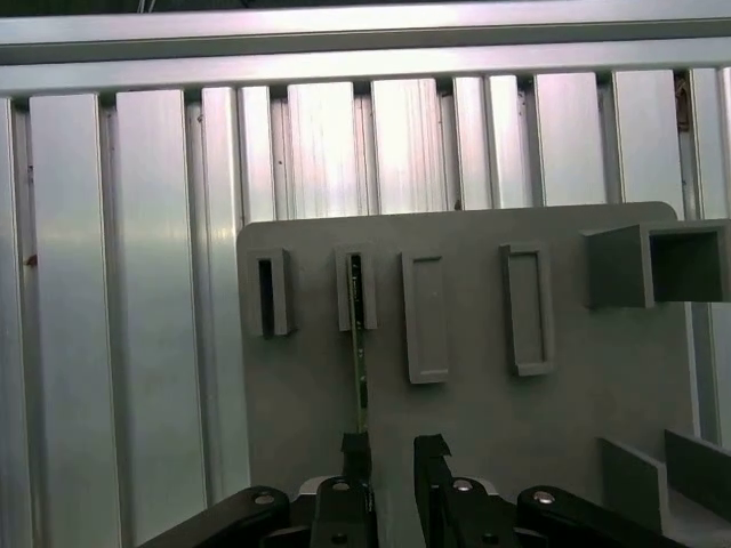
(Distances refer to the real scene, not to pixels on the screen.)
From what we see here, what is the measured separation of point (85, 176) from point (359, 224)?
12.9cm

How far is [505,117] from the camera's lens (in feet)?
0.71

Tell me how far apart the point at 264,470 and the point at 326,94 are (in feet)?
0.58

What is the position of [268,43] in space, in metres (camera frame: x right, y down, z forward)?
(-0.045, -0.112, 0.212)

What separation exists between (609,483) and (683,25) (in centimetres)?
22.3

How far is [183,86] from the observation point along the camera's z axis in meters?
0.21

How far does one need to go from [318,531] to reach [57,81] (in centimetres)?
22.6

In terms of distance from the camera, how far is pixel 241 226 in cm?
21.1

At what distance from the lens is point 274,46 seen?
0.21m

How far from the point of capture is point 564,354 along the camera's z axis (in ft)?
0.68

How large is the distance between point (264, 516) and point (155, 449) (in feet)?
0.42

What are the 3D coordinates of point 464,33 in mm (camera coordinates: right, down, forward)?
(48, -119, 216)

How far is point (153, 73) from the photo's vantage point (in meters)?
0.21

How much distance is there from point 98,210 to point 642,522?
0.27m

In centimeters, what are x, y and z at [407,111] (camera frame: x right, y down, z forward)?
(2.1, -8.1, 21.5)

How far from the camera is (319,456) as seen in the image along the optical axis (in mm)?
201

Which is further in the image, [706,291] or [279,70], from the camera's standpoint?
[279,70]

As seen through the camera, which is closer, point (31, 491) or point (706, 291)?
point (706, 291)

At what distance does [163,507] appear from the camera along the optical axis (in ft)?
0.67

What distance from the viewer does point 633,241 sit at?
17.5 cm

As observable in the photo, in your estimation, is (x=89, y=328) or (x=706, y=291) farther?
(x=89, y=328)
